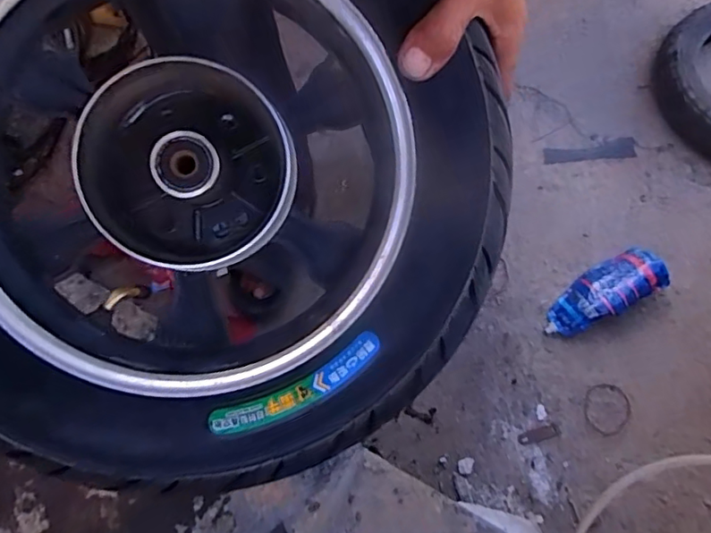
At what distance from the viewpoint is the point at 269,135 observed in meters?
0.355

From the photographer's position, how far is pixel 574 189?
1042mm

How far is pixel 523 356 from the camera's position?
91.7 cm

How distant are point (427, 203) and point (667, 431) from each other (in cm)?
76.1

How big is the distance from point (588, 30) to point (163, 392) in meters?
1.211

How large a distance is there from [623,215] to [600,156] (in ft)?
0.439

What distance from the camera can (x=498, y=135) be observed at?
12.90 inches

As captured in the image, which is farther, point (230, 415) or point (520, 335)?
point (520, 335)

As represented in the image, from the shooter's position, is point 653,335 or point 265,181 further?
point 653,335

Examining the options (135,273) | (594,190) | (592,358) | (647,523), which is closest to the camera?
(135,273)

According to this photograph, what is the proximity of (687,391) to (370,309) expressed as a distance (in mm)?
791

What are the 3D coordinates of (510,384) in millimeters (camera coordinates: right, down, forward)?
(254, 192, 899)

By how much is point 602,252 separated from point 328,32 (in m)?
0.787

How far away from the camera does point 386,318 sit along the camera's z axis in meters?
0.333

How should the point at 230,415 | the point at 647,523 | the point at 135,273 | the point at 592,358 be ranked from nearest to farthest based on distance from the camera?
the point at 230,415
the point at 135,273
the point at 647,523
the point at 592,358

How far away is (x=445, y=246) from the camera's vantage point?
13.09 inches

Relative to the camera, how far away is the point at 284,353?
33.9 cm

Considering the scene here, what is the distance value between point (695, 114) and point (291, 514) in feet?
3.324

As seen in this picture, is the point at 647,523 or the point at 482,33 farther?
the point at 647,523

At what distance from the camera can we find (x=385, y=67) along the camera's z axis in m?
0.329

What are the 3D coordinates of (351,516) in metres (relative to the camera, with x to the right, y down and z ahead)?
(-0.004, 0.272, 0.609)

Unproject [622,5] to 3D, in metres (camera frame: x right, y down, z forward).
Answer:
(0.590, -0.576, 1.196)

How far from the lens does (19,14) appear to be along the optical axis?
0.321 m
